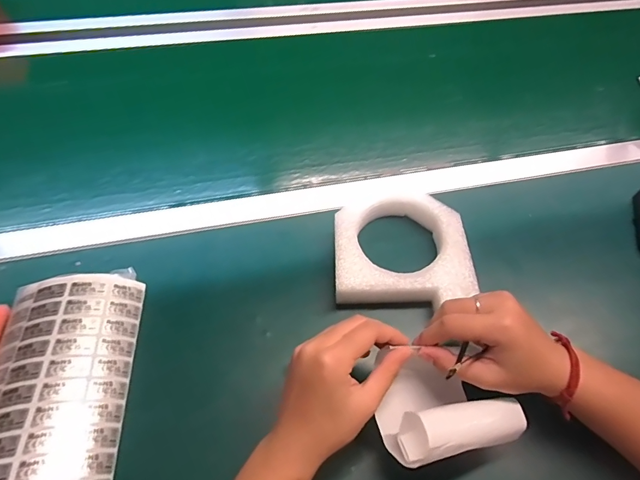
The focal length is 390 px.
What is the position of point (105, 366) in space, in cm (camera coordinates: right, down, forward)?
(-19.2, 11.4, 38.5)

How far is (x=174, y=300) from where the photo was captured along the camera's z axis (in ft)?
1.436

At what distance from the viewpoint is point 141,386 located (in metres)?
0.390

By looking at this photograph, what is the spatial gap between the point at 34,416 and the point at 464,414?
0.342 metres

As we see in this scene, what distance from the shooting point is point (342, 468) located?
0.341 meters

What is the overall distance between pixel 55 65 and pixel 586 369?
1.075 meters

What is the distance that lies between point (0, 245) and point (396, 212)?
457 mm

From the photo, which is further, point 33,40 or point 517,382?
point 33,40

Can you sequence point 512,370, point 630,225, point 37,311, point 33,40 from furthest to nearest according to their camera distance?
point 33,40 > point 630,225 > point 37,311 > point 512,370

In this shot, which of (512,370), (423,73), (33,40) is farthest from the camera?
(33,40)

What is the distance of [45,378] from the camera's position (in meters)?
0.363

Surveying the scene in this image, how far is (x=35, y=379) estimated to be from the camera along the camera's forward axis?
1.191ft

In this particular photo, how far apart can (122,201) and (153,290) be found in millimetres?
142

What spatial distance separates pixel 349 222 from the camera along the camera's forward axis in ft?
1.428

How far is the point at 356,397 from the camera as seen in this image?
0.962ft

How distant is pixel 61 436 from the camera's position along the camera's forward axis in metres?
0.346

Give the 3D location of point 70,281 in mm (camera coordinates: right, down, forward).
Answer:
(-243, 39, 416)

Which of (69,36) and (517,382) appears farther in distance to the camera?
(69,36)

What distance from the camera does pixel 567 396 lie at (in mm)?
292

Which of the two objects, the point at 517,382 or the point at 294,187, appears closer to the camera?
the point at 517,382

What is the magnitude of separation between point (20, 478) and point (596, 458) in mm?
470

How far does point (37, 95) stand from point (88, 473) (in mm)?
877

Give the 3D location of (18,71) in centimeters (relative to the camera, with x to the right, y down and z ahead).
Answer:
(-62.3, -35.7, 86.3)
